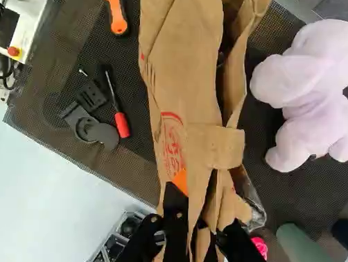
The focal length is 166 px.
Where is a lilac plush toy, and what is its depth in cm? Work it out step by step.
Position in the image: (318, 92)
Opposite edges: (306, 25), (330, 156)
Span in the image = √((330 − 306)² + (156 − 25)²) = 133 px
True span ≈ 25.3 cm
Distance from the camera = focal length × true span ÷ span in the image = 166 × 25.3 ÷ 133 = 31.6 cm
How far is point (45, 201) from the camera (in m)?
1.16
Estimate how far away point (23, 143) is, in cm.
110.4
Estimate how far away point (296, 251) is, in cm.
39.9
